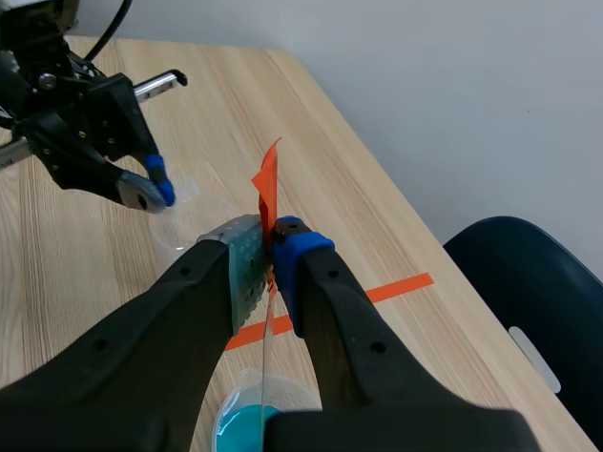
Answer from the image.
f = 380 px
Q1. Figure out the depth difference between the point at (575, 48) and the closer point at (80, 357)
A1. Estimated 69.7 cm.

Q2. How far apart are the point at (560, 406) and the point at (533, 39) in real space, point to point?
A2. roughly 71.2 cm

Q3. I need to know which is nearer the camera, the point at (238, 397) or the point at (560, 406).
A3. That would be the point at (238, 397).

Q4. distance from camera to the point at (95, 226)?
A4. Looks like 46.0 cm.

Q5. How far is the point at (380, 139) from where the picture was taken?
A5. That's 102.6 cm.

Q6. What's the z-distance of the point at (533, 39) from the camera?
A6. About 76.9 cm from the camera.

